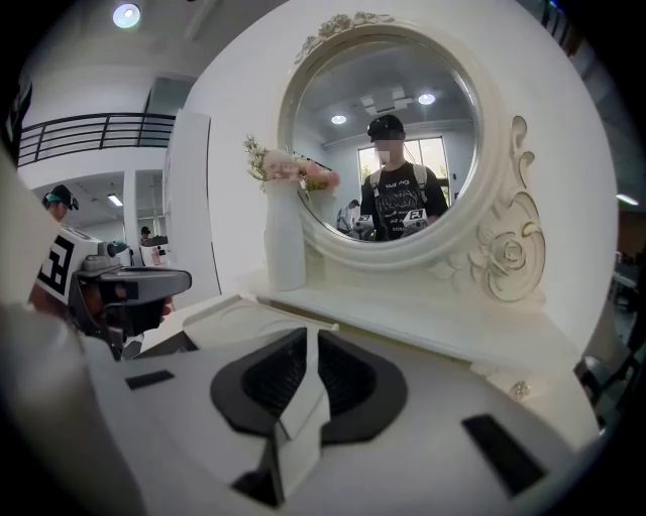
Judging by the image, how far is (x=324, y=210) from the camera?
407 millimetres

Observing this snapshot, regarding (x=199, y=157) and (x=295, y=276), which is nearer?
(x=295, y=276)

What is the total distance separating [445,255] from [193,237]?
1.189 meters

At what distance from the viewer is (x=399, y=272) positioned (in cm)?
26.0

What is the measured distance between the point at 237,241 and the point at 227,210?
0.187 metres

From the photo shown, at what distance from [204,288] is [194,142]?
3.284ft

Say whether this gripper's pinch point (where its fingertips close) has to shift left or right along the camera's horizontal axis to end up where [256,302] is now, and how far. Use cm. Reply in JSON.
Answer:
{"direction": "left", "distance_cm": 12.0}

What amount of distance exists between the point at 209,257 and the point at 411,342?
1.158 m

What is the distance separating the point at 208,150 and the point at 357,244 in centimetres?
119.2

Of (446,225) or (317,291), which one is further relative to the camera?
(317,291)

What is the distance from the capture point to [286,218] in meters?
0.301

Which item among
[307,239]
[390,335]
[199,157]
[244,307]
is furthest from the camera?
[199,157]

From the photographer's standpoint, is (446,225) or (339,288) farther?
(339,288)

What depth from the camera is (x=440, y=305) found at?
212mm

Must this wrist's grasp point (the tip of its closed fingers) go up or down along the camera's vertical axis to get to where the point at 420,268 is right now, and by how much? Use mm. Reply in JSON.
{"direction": "up", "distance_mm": 33}

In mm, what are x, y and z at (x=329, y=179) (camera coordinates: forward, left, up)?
(372, -33, 203)

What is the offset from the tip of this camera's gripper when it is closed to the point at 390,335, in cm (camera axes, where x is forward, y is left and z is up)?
(7.2, -10.4, -5.1)

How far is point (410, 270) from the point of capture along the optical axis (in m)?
0.248

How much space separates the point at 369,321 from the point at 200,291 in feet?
3.651

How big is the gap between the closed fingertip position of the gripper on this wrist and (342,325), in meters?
0.146

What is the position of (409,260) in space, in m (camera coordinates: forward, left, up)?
(0.239, -0.160, -0.006)

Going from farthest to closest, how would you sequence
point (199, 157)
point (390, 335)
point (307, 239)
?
point (199, 157)
point (307, 239)
point (390, 335)

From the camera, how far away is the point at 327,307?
0.830 ft

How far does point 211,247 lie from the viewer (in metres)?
0.931

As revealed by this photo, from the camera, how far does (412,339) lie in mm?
159

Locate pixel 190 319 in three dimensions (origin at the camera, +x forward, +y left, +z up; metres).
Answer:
(0.220, 0.232, -0.115)

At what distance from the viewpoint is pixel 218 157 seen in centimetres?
68.6
